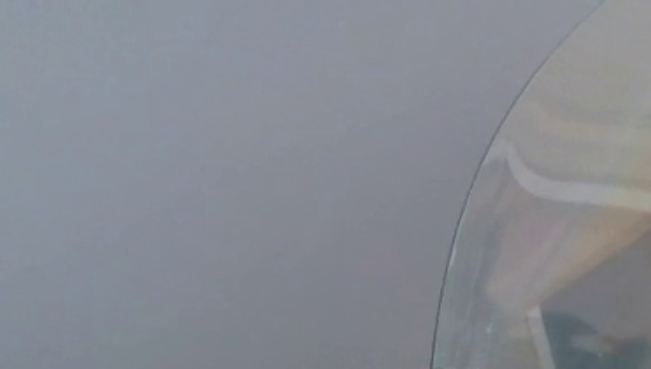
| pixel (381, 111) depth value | 63cm |
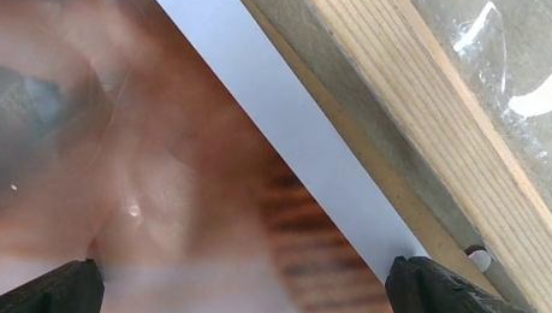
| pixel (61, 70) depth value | 14cm |
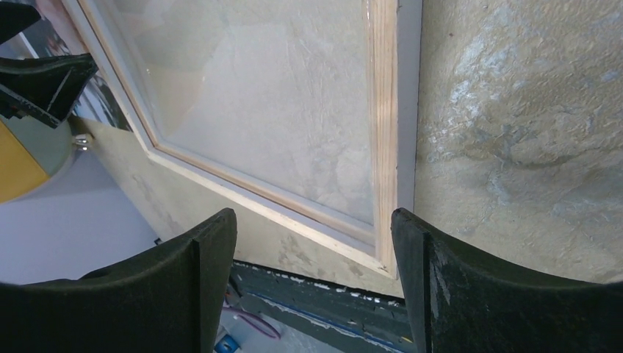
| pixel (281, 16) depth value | 17cm |
